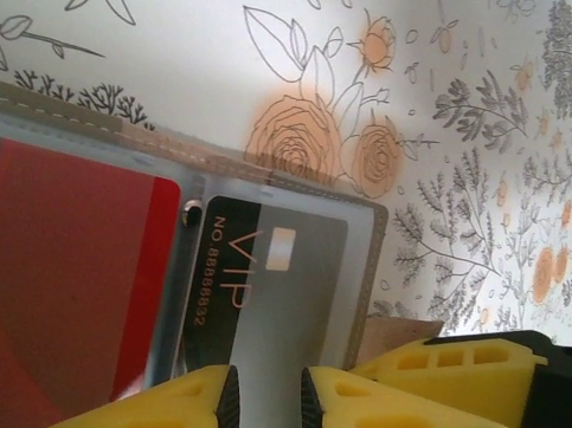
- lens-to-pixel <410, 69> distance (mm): 174
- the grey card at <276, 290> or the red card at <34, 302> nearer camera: red card
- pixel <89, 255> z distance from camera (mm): 83
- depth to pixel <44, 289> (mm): 78
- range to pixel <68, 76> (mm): 88
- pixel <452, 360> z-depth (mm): 152
